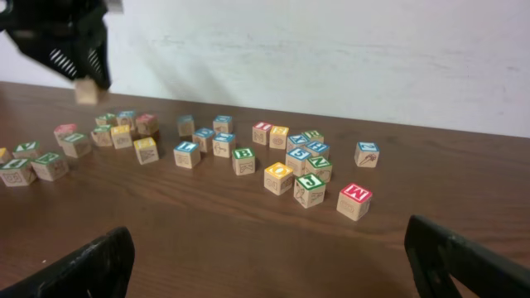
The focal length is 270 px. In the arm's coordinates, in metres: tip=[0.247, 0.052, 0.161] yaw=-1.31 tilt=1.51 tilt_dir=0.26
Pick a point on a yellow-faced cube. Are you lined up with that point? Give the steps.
Yellow-faced cube: at (278, 178)
Where the gripper would land if it went straight down: below the picture
Gap right in the picture ≈ 0.022 m
Gap up in the picture ≈ 0.234 m
Picture right, in the arm's axes = (cos(yaw), sin(yaw)) = (cos(-1.31), sin(-1.31)) = (0.258, -0.966)
Picture up, in the arm's axes = (-sin(yaw), cos(yaw)) = (0.966, 0.258)
Move = gap right × picture right + gap up × picture up = 0.022 × (0.258, -0.966) + 0.234 × (0.966, 0.258) = (0.232, 0.039) m
New position = tip + move = (0.247, 0.052) + (0.232, 0.039) = (0.479, 0.091) m
Distance to move = √(0.232² + 0.039²) = 0.235 m
Lined up (within 0.02 m)? 0.235 ≥ 0.02, so no
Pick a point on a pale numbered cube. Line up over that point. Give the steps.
Pale numbered cube: at (367, 149)
Where the gripper would land if it went straight down: below the picture
Gap right in the picture ≈ 0.166 m
Gap up in the picture ≈ 0.310 m
Picture right, in the arm's axes = (cos(yaw), sin(yaw)) = (cos(-1.31), sin(-1.31)) = (0.258, -0.966)
Picture up, in the arm's axes = (-sin(yaw), cos(yaw)) = (0.966, 0.258)
Move = gap right × picture right + gap up × picture up = 0.166 × (0.258, -0.966) + 0.310 × (0.966, 0.258) = (0.342, -0.080) m
New position = tip + move = (0.247, 0.052) + (0.342, -0.080) = (0.589, -0.028) m
Distance to move = √(0.342² + (-0.080)²) = 0.351 m
Lined up before moving (within 0.02 m)? 0.351 ≥ 0.02, so no
